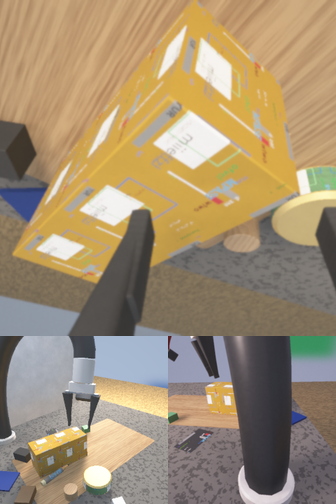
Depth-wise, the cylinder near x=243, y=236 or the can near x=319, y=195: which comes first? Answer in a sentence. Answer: It looks like the can is nearer.
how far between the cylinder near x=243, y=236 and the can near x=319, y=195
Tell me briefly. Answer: Looks like 9.4 cm.
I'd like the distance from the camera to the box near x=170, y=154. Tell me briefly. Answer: Approximately 12.0 cm.
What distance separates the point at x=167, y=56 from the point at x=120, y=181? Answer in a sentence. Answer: The distance is about 6.1 cm.
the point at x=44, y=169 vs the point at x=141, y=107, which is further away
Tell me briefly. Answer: The point at x=44, y=169, by depth.
